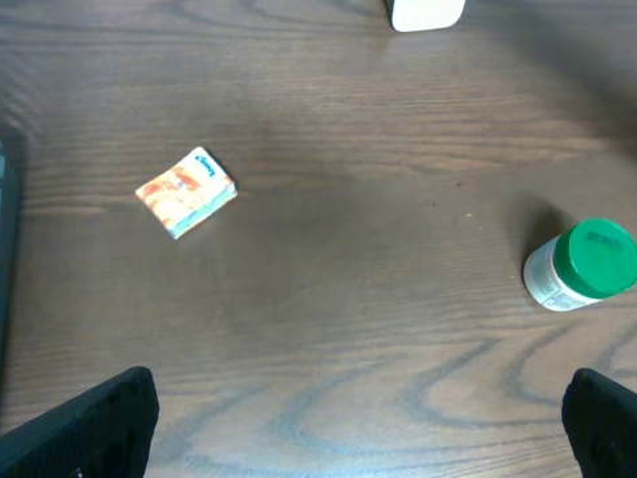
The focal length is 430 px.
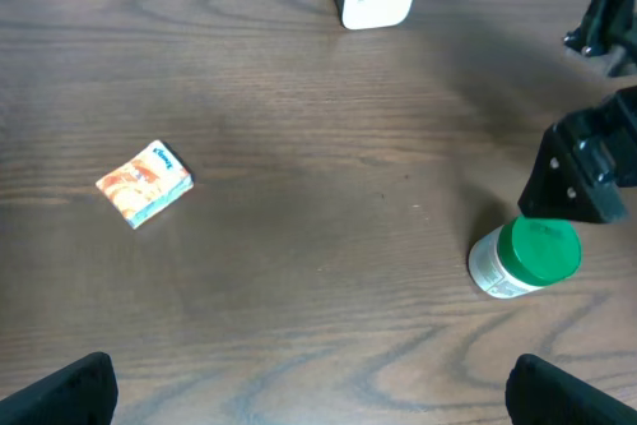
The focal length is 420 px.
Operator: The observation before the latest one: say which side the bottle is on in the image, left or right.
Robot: Right
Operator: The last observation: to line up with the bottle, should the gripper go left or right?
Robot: Right
